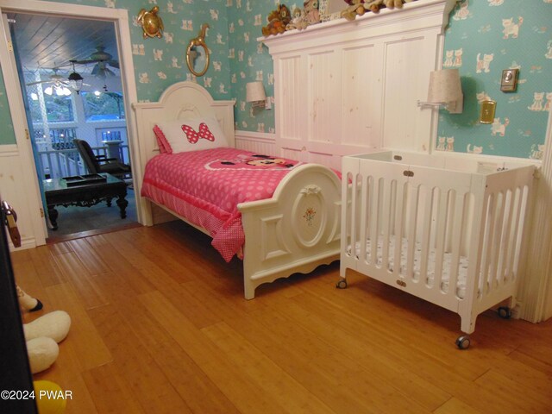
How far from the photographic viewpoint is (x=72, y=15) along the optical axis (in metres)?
3.46

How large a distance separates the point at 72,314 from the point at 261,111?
266cm

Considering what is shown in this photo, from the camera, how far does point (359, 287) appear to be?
257 cm

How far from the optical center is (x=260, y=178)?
2627mm

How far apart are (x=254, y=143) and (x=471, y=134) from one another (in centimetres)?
245

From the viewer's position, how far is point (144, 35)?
12.6 ft

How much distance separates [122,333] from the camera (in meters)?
2.11

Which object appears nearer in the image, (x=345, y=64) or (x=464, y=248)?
(x=464, y=248)

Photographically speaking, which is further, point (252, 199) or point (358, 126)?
point (358, 126)

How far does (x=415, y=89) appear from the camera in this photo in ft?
8.56

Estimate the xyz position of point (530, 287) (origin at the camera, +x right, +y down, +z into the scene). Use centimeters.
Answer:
(136, 43, 211)

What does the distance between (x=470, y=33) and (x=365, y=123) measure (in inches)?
36.9

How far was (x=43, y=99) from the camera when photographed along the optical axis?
8.38m

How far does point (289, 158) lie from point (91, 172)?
3.46m

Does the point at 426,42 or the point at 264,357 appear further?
the point at 426,42

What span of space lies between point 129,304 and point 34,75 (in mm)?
8049

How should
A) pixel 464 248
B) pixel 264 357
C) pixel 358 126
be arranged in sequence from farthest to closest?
pixel 358 126
pixel 464 248
pixel 264 357

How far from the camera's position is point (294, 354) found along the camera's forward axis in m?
1.89

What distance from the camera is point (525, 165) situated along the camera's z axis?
206 cm

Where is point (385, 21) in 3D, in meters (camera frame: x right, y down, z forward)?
(0.74, -1.26, 2.68)

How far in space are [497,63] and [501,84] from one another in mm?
120

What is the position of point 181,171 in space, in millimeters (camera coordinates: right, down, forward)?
(-772, -293, 3240)

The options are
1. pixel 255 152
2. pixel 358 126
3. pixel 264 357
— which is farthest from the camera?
pixel 255 152
